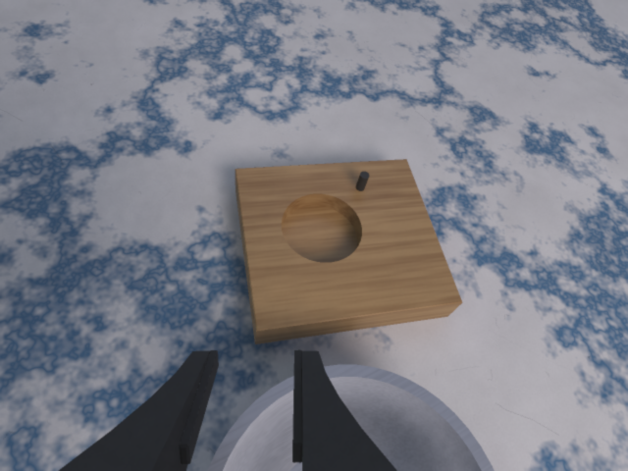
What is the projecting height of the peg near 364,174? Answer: 11 mm
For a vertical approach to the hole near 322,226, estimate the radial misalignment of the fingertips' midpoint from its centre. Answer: 97 mm
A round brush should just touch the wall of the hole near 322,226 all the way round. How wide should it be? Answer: 42 mm
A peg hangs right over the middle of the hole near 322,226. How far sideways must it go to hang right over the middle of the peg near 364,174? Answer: 35 mm
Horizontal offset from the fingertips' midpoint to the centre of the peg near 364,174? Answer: 130 mm
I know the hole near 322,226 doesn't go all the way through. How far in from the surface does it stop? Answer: 11 mm
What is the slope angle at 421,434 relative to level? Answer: 63°
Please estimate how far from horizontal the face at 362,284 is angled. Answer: 0°
